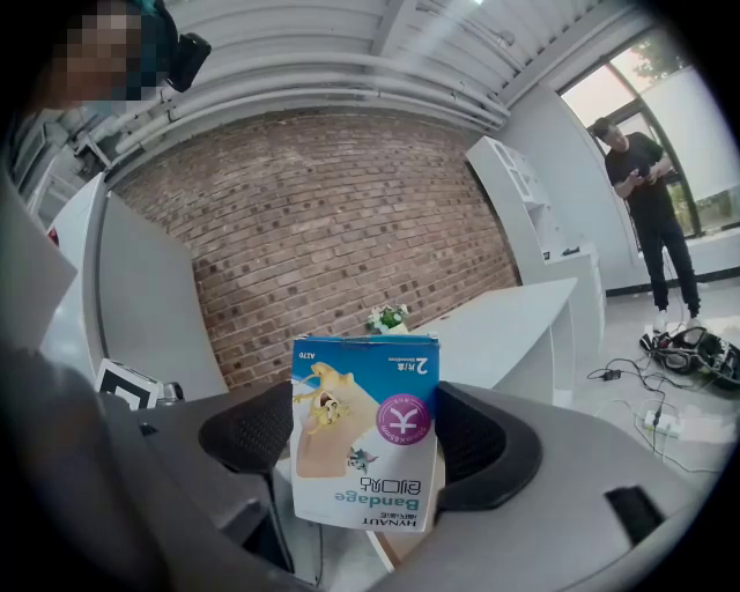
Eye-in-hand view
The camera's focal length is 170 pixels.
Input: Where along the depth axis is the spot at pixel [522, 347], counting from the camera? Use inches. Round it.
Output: around 14in
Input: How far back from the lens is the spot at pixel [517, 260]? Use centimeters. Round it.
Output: around 123cm
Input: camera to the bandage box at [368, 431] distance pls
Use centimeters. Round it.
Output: around 7cm
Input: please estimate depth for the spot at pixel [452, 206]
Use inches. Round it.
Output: around 45in
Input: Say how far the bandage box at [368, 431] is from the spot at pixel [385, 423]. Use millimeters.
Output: around 10mm
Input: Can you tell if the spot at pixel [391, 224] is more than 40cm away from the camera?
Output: yes
